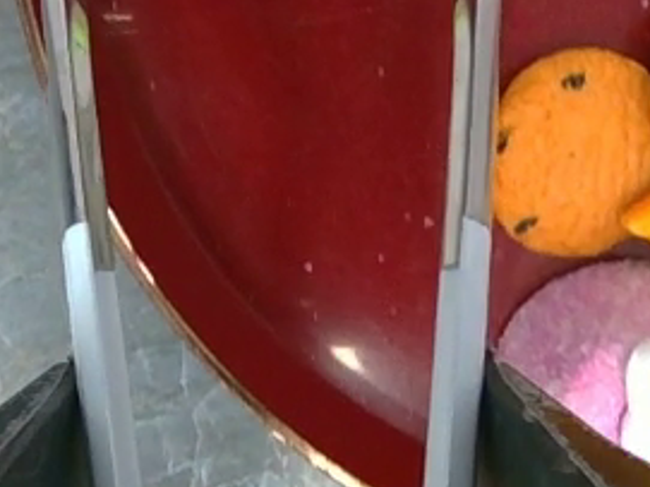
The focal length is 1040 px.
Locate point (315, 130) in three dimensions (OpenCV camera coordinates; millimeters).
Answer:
(-2, -24, 218)

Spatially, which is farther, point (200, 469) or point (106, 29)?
point (200, 469)

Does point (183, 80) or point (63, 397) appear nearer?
point (63, 397)

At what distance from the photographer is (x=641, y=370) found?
0.199 m

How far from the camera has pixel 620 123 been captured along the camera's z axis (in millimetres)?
215

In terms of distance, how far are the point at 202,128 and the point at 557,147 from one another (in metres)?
0.073

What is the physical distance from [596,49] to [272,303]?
0.086 meters

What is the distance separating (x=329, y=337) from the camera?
226mm

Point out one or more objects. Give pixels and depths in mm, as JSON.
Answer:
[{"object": "tray", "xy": [286, 49], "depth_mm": 215}, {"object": "pink cake", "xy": [636, 373], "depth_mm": 199}]

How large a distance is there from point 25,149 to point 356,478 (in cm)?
9.7

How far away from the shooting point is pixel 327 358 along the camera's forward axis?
22.6 cm

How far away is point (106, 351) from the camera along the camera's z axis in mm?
137

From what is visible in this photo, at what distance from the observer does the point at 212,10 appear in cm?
21.2

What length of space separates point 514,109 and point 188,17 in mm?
69

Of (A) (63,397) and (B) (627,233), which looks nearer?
(A) (63,397)

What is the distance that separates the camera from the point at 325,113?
0.218m

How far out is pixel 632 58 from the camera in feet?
0.716

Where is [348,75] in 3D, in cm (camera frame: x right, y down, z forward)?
(0.5, -3.5, 21.7)
